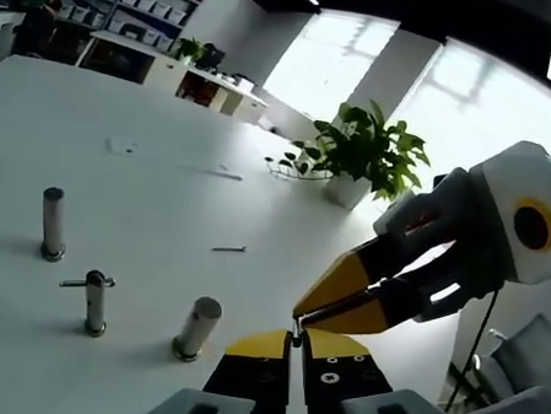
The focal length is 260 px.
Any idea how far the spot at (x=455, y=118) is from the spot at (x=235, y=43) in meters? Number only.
4.684

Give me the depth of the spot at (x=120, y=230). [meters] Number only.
0.253

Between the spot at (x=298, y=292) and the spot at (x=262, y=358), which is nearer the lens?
spot at (x=262, y=358)

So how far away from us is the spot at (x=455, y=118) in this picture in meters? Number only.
2.058

